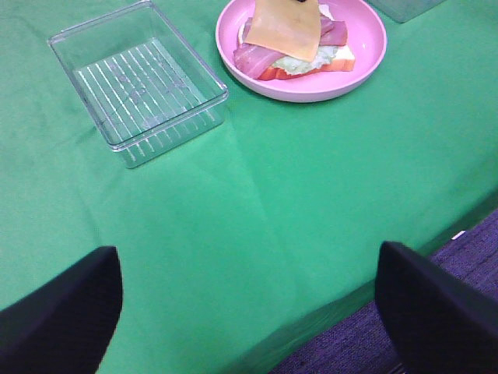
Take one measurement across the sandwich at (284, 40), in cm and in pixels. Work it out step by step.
True size ~ 13.4 cm
Edge pixels: (237, 40), (346, 40)
Apparent size = 346 - 237 = 109 px
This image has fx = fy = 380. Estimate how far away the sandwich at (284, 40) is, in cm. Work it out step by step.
Depth = focal length * true size / apparent size = 380 * 13.4 / 109 = 46.7 cm
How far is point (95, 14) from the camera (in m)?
0.546
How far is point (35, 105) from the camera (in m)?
0.456
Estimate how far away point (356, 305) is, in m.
0.362
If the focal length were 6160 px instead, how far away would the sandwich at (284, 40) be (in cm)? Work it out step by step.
Depth = focal length * true size / apparent size = 6160 * 13.4 / 109 = 757.3 cm
